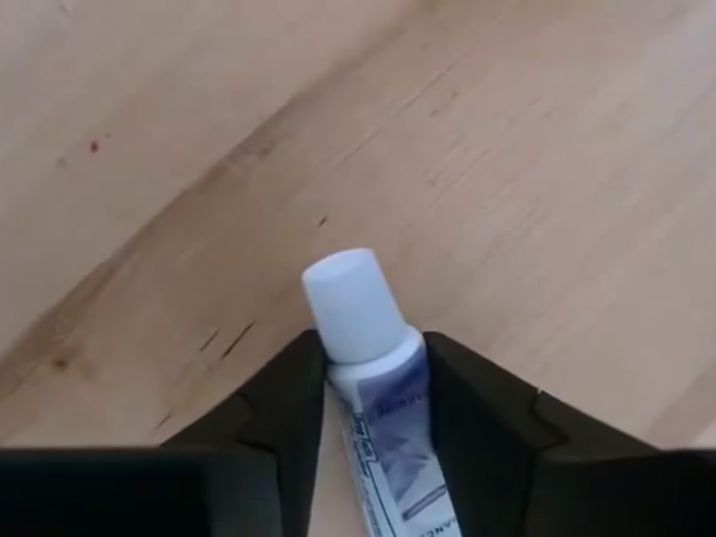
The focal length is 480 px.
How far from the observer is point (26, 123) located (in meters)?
0.090

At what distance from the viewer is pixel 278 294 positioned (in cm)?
10.6

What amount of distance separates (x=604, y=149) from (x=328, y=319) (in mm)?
81

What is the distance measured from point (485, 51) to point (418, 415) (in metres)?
0.081

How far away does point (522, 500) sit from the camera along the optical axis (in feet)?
0.205

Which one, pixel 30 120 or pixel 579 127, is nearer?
pixel 30 120

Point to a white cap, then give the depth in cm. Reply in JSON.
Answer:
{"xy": [346, 291], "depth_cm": 9.3}

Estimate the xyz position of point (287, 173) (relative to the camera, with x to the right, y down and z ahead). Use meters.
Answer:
(-0.015, -0.020, 0.103)

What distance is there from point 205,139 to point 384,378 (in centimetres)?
6.0

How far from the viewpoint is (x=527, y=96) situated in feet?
0.375

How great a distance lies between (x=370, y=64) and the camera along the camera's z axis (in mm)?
105

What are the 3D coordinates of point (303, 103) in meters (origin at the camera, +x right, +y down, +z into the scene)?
(-0.012, -0.035, 0.102)

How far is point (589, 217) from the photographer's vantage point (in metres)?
0.122

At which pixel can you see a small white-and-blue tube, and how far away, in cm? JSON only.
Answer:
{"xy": [381, 403], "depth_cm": 9.5}

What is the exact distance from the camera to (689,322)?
13.3 centimetres

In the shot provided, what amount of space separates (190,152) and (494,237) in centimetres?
7.1

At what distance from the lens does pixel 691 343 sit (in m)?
0.134

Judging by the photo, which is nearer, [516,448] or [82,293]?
[516,448]

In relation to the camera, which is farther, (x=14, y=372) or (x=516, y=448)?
(x=14, y=372)
